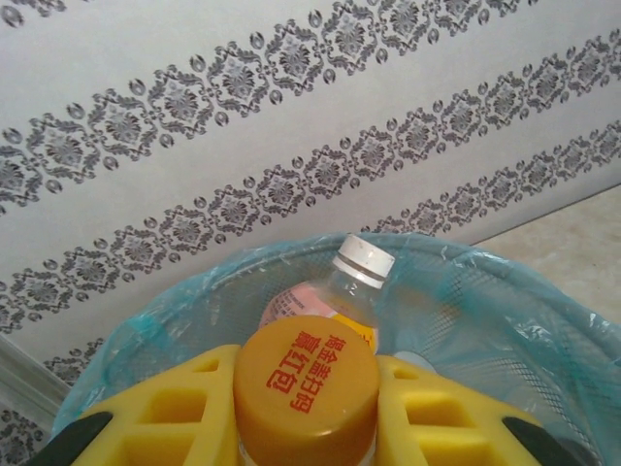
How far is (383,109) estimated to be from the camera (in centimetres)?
43.0

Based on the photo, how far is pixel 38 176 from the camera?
0.37 m

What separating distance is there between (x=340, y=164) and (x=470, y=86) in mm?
177

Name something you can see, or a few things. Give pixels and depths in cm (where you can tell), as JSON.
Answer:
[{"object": "orange cap", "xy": [306, 389], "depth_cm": 7.6}, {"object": "white-capped clear bottle", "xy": [364, 263]}, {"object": "round grey-blue mesh bin", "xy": [485, 292]}]

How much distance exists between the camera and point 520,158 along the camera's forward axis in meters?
0.53

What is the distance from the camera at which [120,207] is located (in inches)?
16.05

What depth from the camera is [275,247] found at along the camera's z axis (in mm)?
250

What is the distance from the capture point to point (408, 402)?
7.1cm

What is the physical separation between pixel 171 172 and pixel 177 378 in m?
0.36

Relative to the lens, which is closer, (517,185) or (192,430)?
(192,430)

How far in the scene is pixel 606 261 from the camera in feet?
1.61

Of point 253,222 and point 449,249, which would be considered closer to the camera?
point 449,249

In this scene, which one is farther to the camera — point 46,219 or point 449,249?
point 46,219

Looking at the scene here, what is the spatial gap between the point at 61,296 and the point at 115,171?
0.18 meters

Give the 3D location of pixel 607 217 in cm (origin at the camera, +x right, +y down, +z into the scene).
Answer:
(43.8, -2.6, 54.4)

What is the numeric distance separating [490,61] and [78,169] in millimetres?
461

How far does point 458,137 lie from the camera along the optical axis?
0.48 metres

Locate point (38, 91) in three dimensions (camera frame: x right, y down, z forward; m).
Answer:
(-0.232, -0.126, 0.330)
